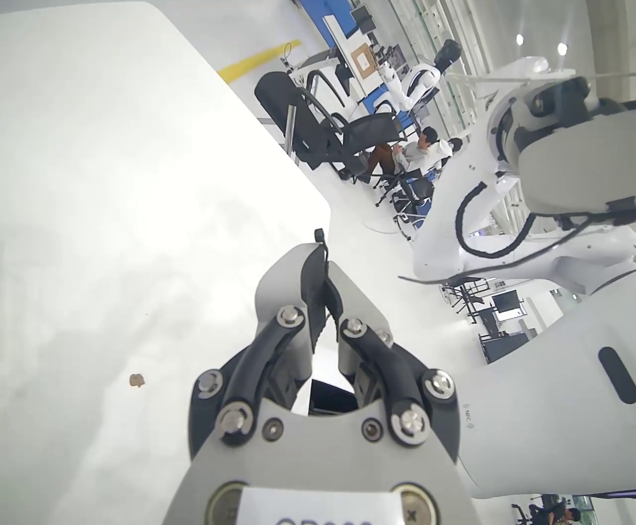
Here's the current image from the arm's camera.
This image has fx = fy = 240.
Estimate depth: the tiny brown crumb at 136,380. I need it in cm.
21.0 cm
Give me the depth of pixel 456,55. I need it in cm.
193.8 cm
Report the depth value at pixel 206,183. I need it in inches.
14.3 in
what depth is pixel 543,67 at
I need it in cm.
18.2 cm
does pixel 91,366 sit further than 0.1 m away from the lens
Yes
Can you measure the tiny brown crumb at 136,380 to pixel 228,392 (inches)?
8.7 in
